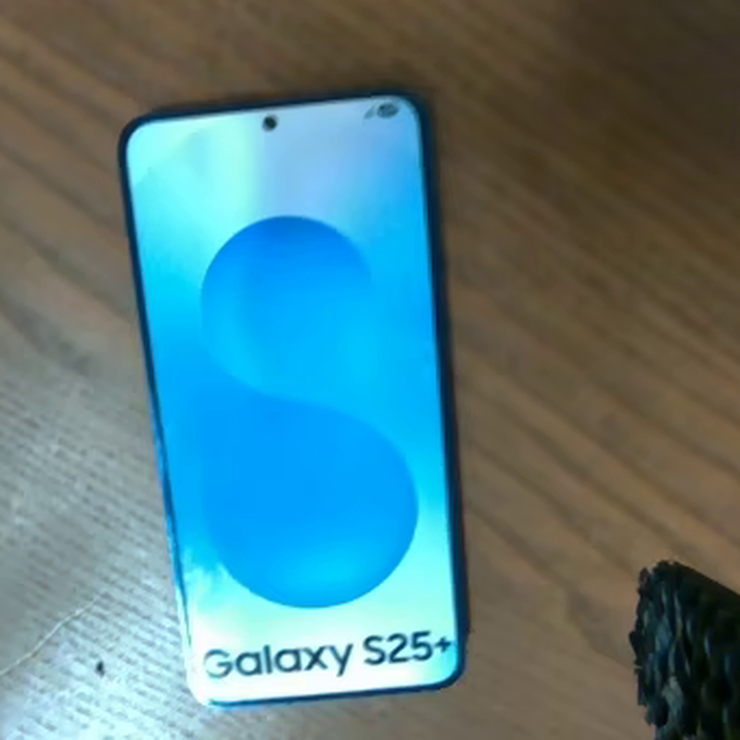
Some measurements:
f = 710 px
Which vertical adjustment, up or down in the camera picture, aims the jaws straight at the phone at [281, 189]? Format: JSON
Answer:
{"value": "up"}
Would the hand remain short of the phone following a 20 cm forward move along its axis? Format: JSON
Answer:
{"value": false}
